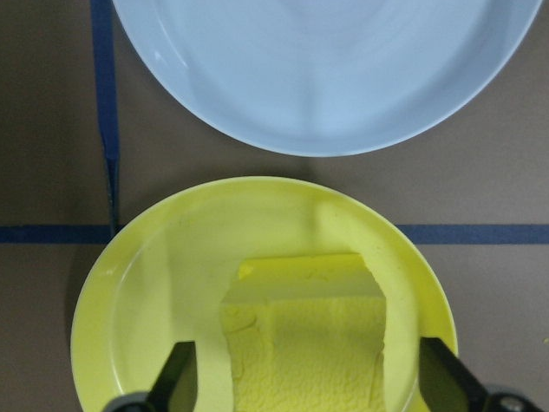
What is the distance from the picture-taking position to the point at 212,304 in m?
0.212

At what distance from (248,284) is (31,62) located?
0.153m

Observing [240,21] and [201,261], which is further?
[201,261]

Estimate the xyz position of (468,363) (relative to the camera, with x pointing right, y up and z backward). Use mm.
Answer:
(106, -86, -218)

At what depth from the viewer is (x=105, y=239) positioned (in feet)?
0.696

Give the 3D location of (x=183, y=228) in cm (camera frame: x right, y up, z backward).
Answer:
(-4.6, -1.2, -20.5)

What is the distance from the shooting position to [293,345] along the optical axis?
15.6 cm

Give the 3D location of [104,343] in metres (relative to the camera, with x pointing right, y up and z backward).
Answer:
(-0.089, -0.072, -0.210)

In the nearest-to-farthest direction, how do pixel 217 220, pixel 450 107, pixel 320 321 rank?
pixel 320 321
pixel 450 107
pixel 217 220

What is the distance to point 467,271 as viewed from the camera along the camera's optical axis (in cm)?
20.9

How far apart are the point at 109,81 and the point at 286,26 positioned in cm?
9.1

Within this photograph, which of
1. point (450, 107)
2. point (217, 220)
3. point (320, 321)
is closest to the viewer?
point (320, 321)

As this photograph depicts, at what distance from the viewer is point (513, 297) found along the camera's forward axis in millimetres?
211

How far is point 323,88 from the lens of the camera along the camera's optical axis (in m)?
0.191

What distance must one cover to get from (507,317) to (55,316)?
24.5 centimetres

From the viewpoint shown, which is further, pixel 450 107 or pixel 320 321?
pixel 450 107

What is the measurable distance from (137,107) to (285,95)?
7.4cm

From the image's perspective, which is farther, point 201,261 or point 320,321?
point 201,261

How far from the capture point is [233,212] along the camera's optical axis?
0.664 ft

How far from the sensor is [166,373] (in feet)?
0.407

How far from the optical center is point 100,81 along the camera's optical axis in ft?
0.652

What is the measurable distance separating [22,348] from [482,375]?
0.255 m

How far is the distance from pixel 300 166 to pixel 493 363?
0.496 ft
